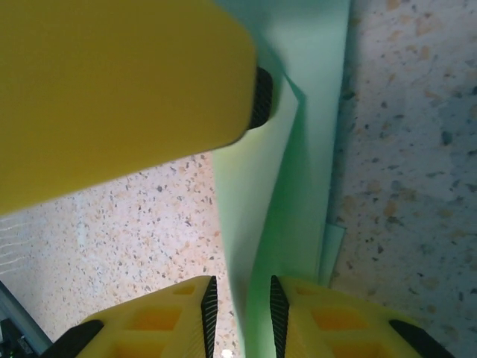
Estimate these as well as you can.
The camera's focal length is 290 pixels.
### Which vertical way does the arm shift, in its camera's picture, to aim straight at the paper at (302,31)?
Up

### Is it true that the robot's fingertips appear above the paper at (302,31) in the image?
No

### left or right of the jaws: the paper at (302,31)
Right

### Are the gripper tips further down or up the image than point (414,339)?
Up

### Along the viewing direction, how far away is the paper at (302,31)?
8.6 cm

